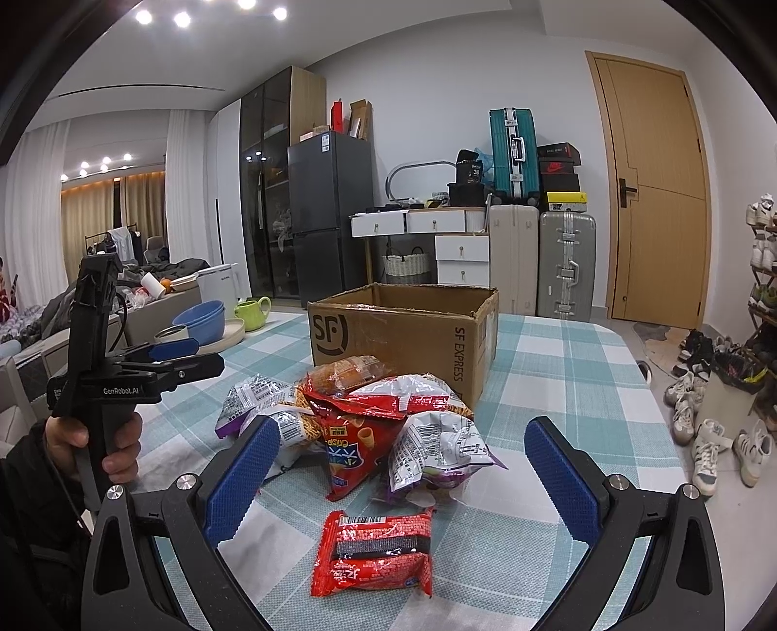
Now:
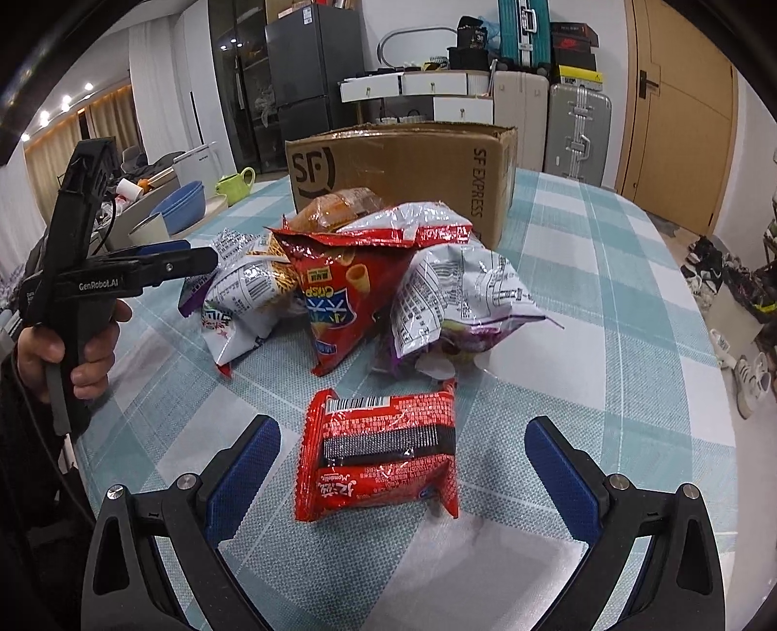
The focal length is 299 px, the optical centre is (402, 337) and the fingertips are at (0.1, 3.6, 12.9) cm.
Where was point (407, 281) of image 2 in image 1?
[400, 439]
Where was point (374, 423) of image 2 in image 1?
[374, 532]
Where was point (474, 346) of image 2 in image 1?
[446, 484]
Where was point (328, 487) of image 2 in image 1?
[339, 572]
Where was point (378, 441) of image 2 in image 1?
[376, 544]
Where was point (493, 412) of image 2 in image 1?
[465, 530]
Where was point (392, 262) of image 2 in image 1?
[390, 427]
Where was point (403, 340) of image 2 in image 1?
[395, 480]
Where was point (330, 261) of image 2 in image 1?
[346, 423]
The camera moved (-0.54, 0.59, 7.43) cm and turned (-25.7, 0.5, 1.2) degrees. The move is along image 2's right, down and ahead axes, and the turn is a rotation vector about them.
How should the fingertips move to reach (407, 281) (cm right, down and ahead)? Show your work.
Match in image 1: (400, 439)
Lens distortion: too large to triangulate
Estimated depth ≈ 15.8 cm
Right of the camera = (x − centre x) × depth ÷ focal length = (407 − 402) × 15.8 ÷ 299 = 0.3 cm
Down from the camera = (y − centre y) × depth ÷ focal length = (281 − 337) × 15.8 ÷ 299 = -3.0 cm
Offset = (right, down, depth) − fingertips = (0.3, -3.0, 15.8) − (0.1, 3.6, 12.9) = (0.2, -6.6, 2.9) cm
Between the fingers? no
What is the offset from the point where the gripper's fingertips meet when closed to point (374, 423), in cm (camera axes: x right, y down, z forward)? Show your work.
Match in image 1: (374, 532)
Lens distortion: too large to triangulate
Estimated depth ≈ 13.4 cm
Right of the camera ≈ -1.3 cm
Down from the camera ≈ 4.0 cm
Offset = (right, down, depth) − fingertips = (-1.3, 4.0, 13.4) − (0.1, 3.6, 12.9) = (-1.4, 0.4, 0.5) cm
Between the fingers? yes
